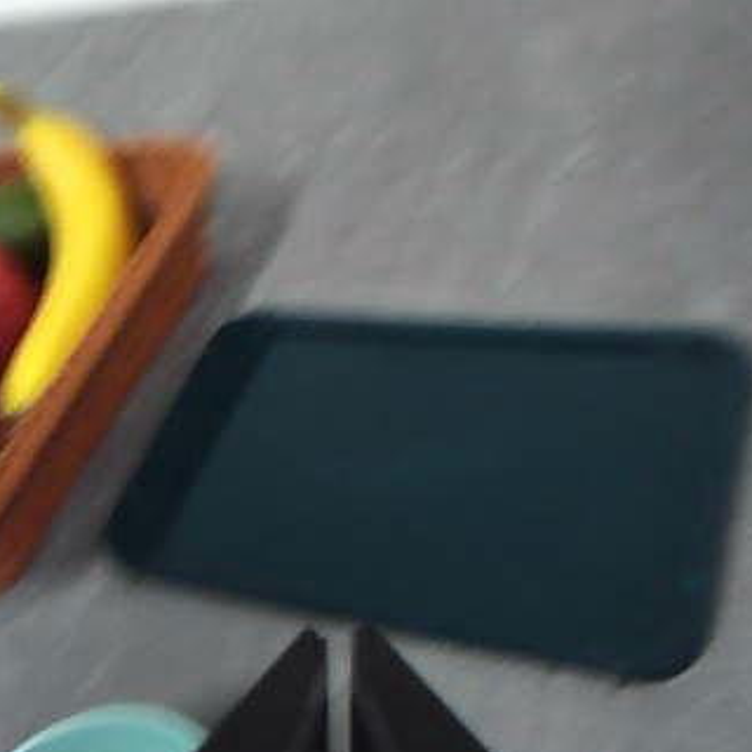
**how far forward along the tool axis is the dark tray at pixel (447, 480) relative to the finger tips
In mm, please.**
299 mm

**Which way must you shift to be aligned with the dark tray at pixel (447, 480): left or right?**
right

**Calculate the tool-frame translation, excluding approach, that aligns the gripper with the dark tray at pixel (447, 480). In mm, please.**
right: 48 mm, then down: 117 mm

